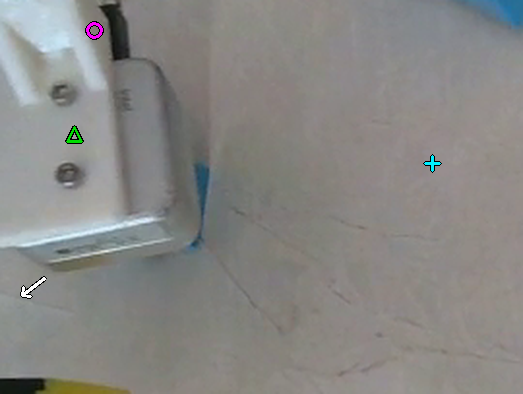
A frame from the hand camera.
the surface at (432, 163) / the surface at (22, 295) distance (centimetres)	20.2
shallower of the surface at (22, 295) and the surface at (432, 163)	surface at (432, 163)
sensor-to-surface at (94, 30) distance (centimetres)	17.8
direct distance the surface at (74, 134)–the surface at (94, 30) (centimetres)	2.3
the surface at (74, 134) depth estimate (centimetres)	17.6
